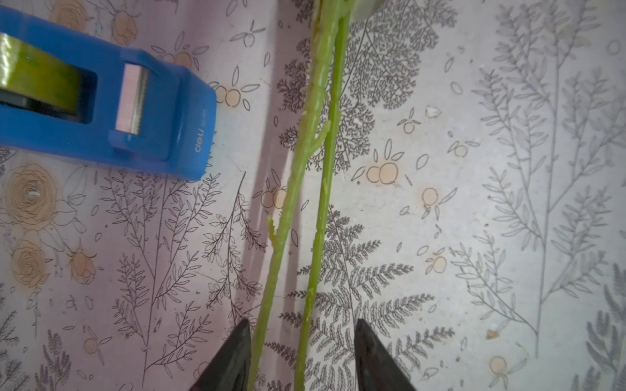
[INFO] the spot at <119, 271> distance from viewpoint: 130 mm
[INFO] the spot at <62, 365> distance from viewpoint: 135 mm
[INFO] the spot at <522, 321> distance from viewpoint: 107 mm
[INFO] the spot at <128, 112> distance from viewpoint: 85 mm
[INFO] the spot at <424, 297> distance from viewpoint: 111 mm
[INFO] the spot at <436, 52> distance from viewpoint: 109 mm
